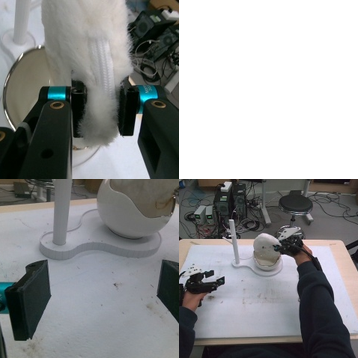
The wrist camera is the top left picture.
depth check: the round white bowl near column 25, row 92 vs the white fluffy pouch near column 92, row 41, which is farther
the round white bowl

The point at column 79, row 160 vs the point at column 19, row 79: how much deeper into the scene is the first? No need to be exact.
approx. 0.04 meters

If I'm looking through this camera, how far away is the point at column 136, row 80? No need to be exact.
approx. 1.43 meters

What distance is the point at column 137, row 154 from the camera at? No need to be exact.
approx. 0.28 meters

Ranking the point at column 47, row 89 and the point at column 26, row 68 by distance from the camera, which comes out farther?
the point at column 26, row 68

